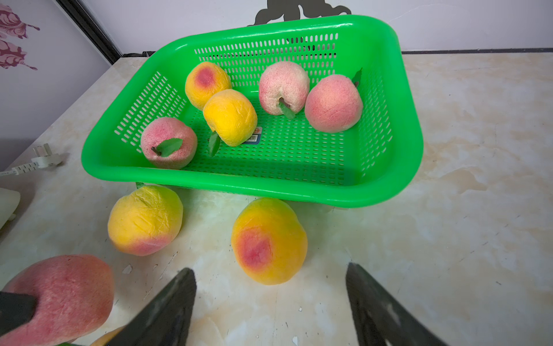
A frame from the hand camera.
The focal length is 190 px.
Should a planner that only sees the left half of the picture be able to grasp the pink peach at pixel (164, 129)?
yes

Held up as a printed transparency and seen from its reverse side, which side of the red-spotted peach at pixel (333, 103) would the pink peach at pixel (164, 129) be on, left or right?
right

